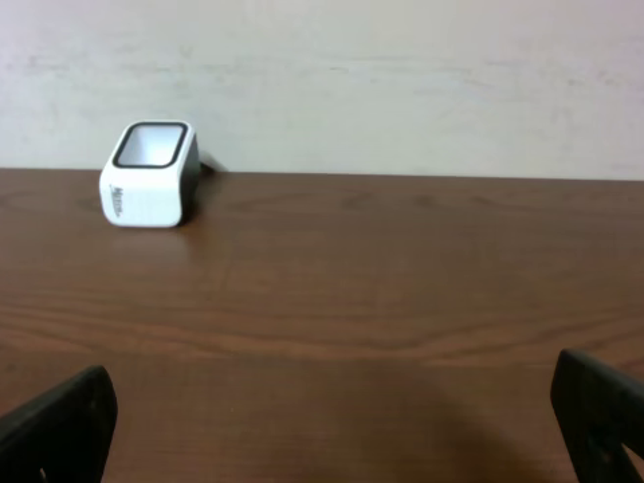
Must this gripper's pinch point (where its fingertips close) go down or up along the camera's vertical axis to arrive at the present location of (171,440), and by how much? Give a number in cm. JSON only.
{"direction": "down", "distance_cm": 8.7}

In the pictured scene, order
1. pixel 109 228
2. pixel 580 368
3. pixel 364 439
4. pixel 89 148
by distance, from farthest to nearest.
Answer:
1. pixel 89 148
2. pixel 109 228
3. pixel 364 439
4. pixel 580 368

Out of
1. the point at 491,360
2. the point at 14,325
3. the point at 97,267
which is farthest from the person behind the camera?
the point at 97,267

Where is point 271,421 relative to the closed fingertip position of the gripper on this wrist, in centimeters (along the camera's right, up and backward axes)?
(-3.2, -8.0, -18.1)

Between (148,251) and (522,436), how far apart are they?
14.40 inches

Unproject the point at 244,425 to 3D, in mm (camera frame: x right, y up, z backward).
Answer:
(-48, -116, -273)

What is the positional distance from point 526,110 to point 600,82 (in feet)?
0.296

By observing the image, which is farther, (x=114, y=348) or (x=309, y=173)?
(x=309, y=173)

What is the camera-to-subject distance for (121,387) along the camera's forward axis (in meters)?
0.298

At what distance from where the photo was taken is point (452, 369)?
1.026ft

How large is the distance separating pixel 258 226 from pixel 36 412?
0.417 metres

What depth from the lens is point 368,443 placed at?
0.263 metres

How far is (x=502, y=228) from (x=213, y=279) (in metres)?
0.318

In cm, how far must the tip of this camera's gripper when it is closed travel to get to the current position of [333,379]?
21.9

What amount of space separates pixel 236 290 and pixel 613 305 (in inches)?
12.99

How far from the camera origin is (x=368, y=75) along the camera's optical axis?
1.771ft

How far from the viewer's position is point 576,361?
86 millimetres

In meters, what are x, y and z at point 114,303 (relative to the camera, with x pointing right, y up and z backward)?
(-0.178, -0.054, -0.373)

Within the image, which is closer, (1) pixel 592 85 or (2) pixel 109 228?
(2) pixel 109 228

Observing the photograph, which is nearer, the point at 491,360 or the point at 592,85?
the point at 491,360

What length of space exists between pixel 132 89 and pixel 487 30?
1.470ft

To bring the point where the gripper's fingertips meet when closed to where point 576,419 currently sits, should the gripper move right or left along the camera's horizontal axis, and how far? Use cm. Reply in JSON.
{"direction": "right", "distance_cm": 5.0}

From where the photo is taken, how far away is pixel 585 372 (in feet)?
0.271

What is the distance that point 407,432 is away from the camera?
26.9 cm

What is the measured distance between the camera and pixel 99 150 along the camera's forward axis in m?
0.610

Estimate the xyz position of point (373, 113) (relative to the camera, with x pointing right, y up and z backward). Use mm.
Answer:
(67, 166, -564)

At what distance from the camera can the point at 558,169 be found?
591 millimetres
